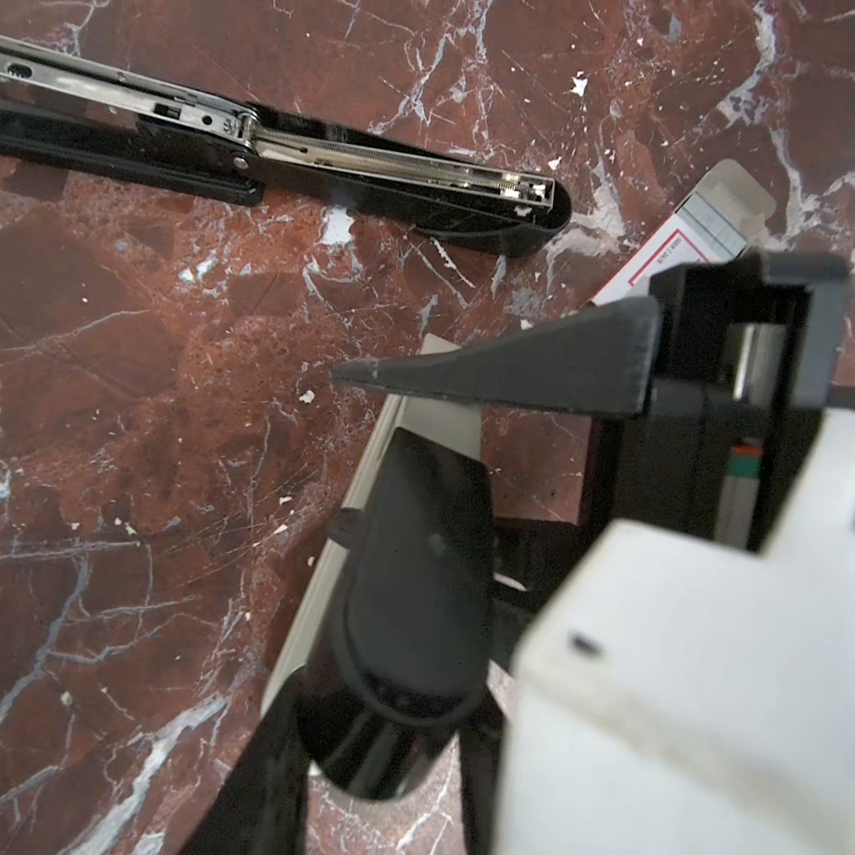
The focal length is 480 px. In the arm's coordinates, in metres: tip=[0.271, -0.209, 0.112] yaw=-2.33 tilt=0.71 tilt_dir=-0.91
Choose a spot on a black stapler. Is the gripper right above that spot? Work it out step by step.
Black stapler: at (222, 141)
Spot straight below the gripper: (381, 703)
Error right in the picture ≈ -0.055 m
Error up in the picture ≈ 0.181 m
Picture right, in the arm's axes = (cos(yaw), sin(yaw)) = (cos(-2.33), sin(-2.33)) = (-0.688, -0.725)
Picture up, in the arm's axes = (-sin(yaw), cos(yaw)) = (0.725, -0.688)
Move = error right · picture right + error up · picture up = -0.055 · (-0.688, -0.725) + 0.181 · (0.725, -0.688) = (0.169, -0.085) m
Goal = tip + move = (0.271, -0.209) + (0.169, -0.085) = (0.440, -0.294) m
Distance to move = √(0.169² + (-0.085)²) = 0.189 m
Lined up (within 0.02 m)? 0.189 ≥ 0.02, so no
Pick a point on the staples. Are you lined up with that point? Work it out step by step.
Staples: at (721, 221)
Spot straight below the gripper: (381, 703)
Error right in the picture ≈ 0.188 m
Error up in the picture ≈ 0.178 m
Picture right, in the arm's axes = (cos(yaw), sin(yaw)) = (cos(-2.33), sin(-2.33)) = (-0.688, -0.725)
Picture up, in the arm's axes = (-sin(yaw), cos(yaw)) = (0.725, -0.688)
Move = error right · picture right + error up · picture up = 0.188 · (-0.688, -0.725) + 0.178 · (0.725, -0.688) = (0.000, -0.259) m
Goal = tip + move = (0.271, -0.209) + (0.000, -0.259) = (0.271, -0.468) m
Distance to move = √(0.000² + (-0.259)²) = 0.259 m
Lined up (within 0.02 m)? 0.259 ≥ 0.02, so no
